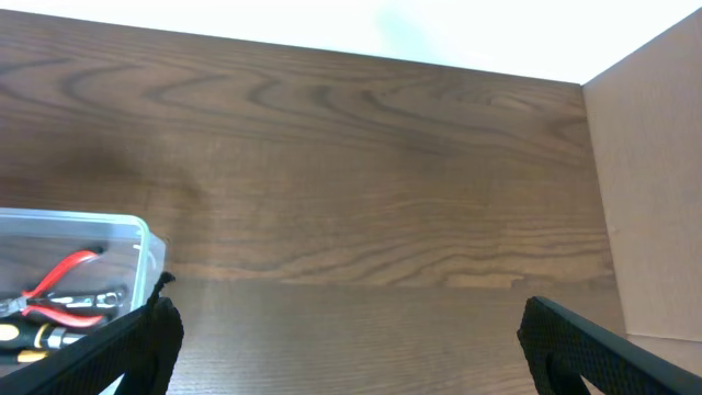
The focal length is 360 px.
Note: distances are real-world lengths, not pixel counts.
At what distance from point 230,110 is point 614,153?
1.928ft

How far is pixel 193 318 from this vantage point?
0.42 m

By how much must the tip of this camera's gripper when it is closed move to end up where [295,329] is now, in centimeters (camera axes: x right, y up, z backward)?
(-6.4, -13.0, -34.3)

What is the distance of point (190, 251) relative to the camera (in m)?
0.44

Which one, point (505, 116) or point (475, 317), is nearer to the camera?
point (475, 317)

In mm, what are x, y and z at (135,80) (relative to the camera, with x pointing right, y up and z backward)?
(-294, 160, -490)

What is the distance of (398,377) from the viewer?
0.44m

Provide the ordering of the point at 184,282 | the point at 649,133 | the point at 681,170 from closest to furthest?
the point at 184,282
the point at 681,170
the point at 649,133

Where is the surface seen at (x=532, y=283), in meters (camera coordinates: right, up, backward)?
(0.264, -0.125, -0.506)

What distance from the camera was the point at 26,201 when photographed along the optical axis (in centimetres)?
42.7

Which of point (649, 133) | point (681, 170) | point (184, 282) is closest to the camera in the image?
point (184, 282)

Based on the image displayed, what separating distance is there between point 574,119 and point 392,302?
1.447ft

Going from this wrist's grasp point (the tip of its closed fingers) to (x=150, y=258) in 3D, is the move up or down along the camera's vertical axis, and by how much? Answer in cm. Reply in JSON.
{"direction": "down", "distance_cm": 3.5}

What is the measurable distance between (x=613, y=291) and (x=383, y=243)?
0.36 meters

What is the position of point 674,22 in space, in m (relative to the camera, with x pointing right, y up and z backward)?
(0.444, 0.236, -0.481)

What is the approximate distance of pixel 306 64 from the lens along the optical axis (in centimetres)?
54.0

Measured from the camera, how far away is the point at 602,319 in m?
0.51

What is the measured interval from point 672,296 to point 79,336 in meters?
0.72

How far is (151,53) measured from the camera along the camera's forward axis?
0.50m

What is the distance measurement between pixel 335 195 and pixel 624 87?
47.8 cm

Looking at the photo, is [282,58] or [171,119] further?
[282,58]

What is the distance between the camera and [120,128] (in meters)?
0.47

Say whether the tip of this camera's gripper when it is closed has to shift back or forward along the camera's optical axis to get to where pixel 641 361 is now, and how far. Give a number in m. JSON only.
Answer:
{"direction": "back", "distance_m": 0.034}

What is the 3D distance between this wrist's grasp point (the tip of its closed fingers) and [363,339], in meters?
0.38

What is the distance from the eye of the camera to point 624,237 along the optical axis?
1.732ft

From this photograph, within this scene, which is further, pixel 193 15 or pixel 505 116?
pixel 505 116

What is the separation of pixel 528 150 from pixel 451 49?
0.20 metres
